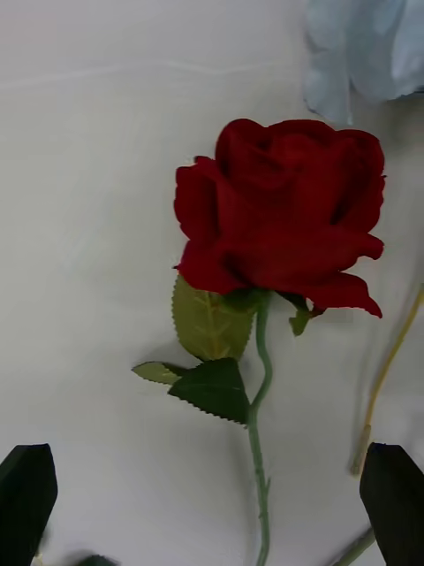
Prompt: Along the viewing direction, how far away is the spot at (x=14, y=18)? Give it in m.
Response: around 0.160 m

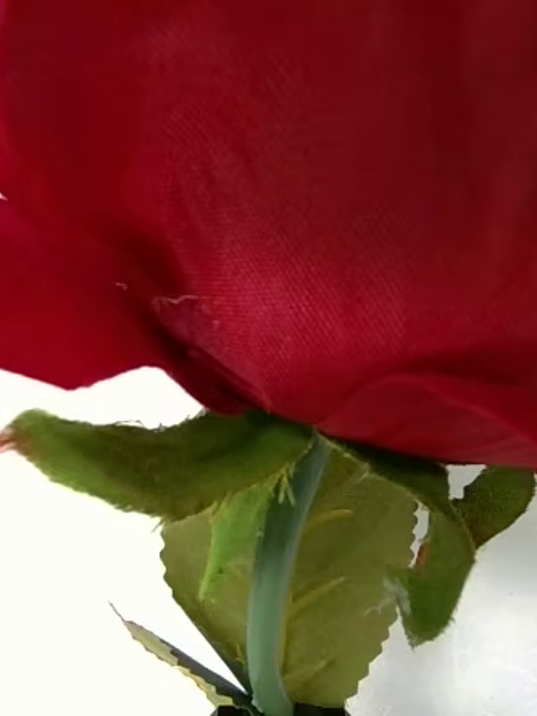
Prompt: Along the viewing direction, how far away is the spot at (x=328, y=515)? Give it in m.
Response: around 0.098 m

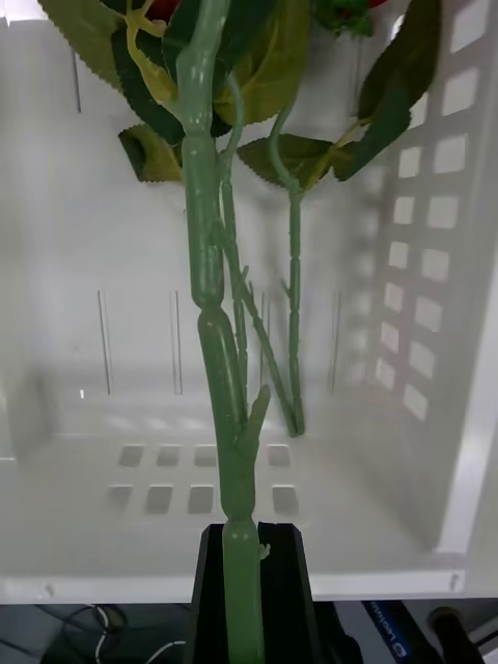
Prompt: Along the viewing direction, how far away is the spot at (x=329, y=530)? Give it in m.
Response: around 0.224 m

